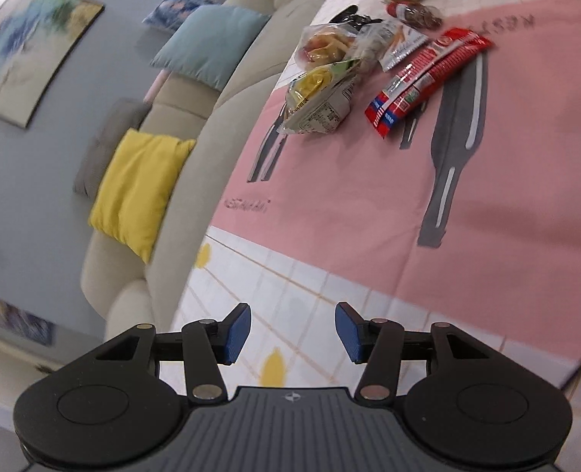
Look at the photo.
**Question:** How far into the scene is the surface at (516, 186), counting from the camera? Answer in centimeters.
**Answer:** Roughly 12.3 cm.

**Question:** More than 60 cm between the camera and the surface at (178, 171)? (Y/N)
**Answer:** Y.

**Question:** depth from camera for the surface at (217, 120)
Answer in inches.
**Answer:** Depth: 32.9 in.

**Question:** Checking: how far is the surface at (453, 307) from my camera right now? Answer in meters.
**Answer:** About 0.134 m.

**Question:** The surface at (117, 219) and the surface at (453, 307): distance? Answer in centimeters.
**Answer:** Approximately 110.5 cm.

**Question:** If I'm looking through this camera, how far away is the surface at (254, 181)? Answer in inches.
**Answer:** I'd estimate 16.4 in.

